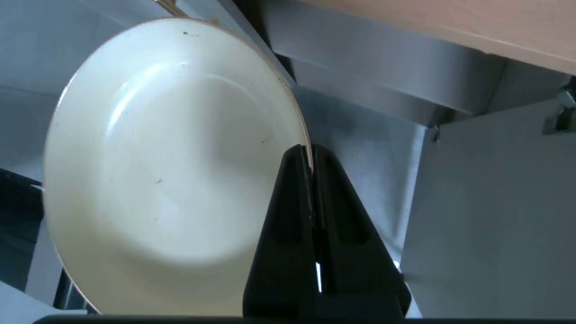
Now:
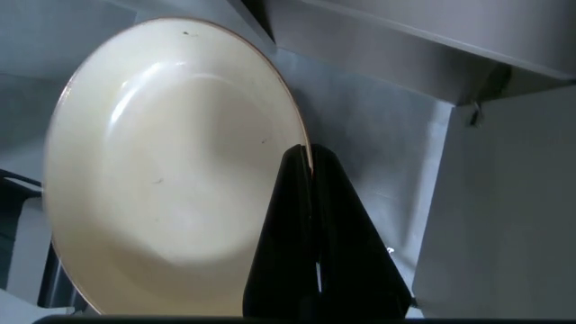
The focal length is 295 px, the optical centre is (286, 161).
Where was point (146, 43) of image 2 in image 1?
moved
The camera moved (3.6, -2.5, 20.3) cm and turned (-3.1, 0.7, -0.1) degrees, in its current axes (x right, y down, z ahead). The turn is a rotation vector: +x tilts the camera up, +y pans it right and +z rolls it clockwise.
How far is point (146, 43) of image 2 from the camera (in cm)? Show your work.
Match in image 1: it moved, so can't triangulate
Estimated depth ≈ 14.7 cm
